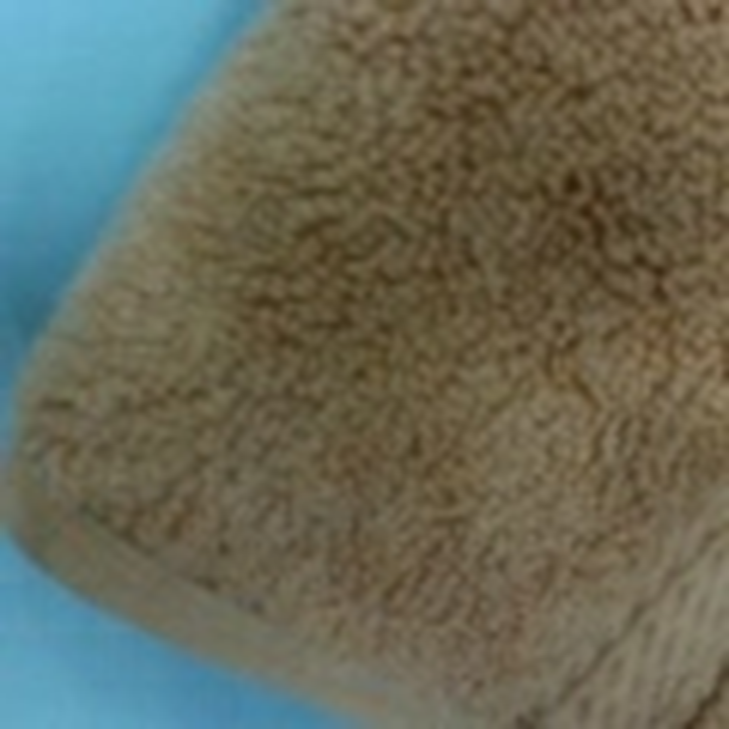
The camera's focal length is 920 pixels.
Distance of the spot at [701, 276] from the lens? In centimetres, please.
8.6 centimeters
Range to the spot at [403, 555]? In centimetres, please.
9.0 centimeters
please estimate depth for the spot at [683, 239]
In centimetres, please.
8.5 centimeters
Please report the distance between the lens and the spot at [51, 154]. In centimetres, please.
10.1 centimeters
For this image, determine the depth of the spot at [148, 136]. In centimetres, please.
10.1 centimeters
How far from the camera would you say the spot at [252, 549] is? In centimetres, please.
8.8 centimeters
